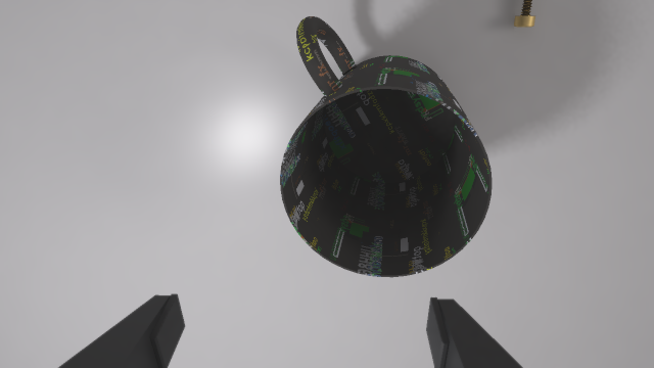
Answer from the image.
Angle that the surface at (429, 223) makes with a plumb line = 1 degree
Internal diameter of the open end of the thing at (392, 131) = 9.5 cm
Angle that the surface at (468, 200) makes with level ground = 89 degrees
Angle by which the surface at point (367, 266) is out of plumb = 0 degrees
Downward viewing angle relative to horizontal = 64 degrees
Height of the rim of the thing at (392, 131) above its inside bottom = 10.9 cm
